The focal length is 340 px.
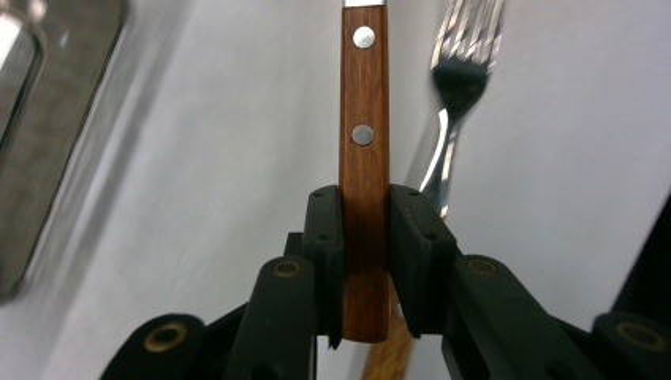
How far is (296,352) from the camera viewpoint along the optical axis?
0.048m

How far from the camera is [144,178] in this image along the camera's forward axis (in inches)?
5.90

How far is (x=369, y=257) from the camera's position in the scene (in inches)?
3.36

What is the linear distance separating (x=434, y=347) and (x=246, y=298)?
0.080 metres

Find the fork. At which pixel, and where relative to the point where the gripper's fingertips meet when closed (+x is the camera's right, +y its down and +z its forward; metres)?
(461, 72), offset (0.042, -0.056, 0.026)

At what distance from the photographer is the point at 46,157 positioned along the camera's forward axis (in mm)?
138

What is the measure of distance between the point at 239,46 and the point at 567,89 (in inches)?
5.40

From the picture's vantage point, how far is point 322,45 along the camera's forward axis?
14.5cm

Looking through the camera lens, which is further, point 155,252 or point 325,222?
point 155,252

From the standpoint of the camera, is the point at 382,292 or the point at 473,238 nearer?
the point at 382,292

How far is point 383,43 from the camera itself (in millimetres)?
82

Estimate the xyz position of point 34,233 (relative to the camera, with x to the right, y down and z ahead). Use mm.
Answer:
(-129, 18, 146)

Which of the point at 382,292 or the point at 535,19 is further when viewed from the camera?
the point at 535,19

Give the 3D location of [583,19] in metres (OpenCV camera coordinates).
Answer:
(0.100, -0.069, 0.138)

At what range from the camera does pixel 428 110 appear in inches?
5.56

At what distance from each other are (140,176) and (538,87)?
17.2 centimetres

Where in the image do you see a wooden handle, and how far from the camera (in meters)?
(364, 159), 0.084 meters

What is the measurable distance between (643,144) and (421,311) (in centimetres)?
13.1

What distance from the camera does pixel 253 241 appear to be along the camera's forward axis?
146mm
